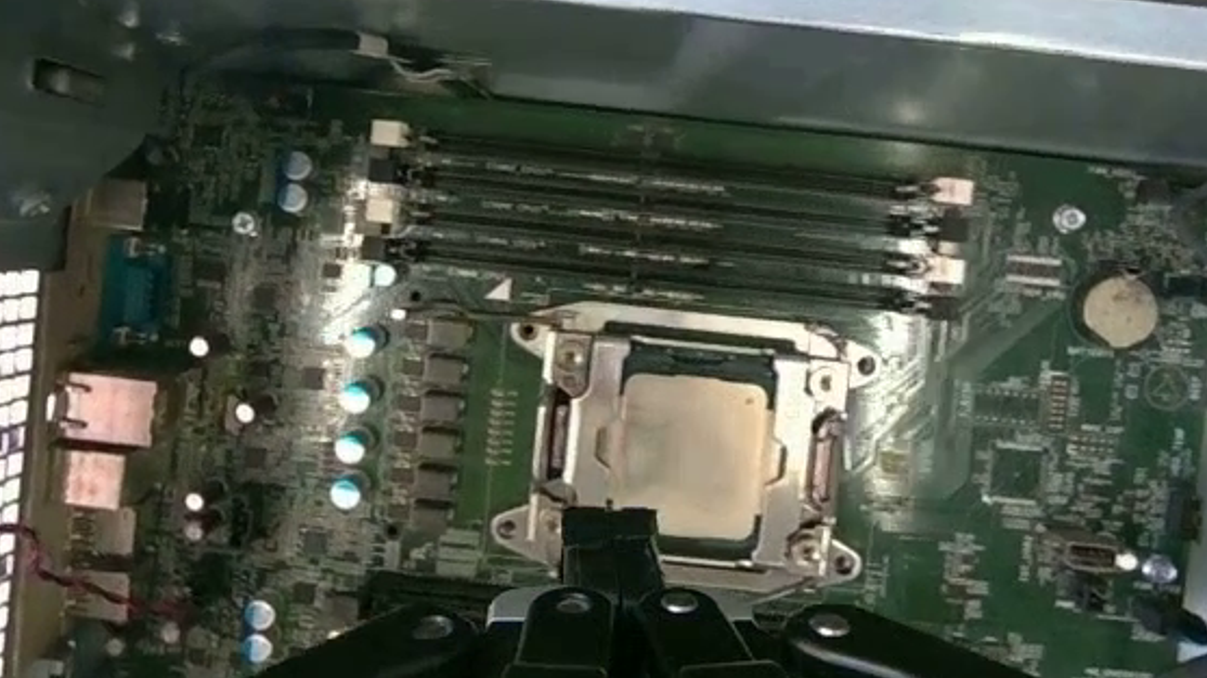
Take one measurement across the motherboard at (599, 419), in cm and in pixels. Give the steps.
Real size ~ 30.2 cm
Endpoints: (63, 383), (1194, 460)
Size in pixels = sqrt((1194 - 63)**2 + (460 - 383)**2) = 1134 px
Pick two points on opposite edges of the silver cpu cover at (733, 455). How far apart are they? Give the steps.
Real size ~ 8.2 cm
Endpoints: (538, 435), (840, 466)
Size in pixels = sqrt((840 - 538)**2 + (466 - 435)**2) = 304 px
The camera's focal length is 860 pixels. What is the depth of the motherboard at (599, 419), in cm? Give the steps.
Distance = focal length * real size / size in pixels = 860 * 30.2 / 1134 = 22.9 cm
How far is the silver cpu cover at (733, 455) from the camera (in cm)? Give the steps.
Distance = focal length * real size / size in pixels = 860 * 8.2 / 304 = 23.2 cm
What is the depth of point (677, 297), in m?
0.238
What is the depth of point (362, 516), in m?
0.240
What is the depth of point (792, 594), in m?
0.235
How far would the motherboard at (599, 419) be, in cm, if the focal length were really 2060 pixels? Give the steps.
Distance = focal length * real size / size in pixels = 2060 * 30.2 / 1134 = 54.9 cm
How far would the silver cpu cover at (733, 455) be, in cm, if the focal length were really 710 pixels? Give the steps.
Distance = focal length * real size / size in pixels = 710 * 8.2 / 304 = 19.2 cm
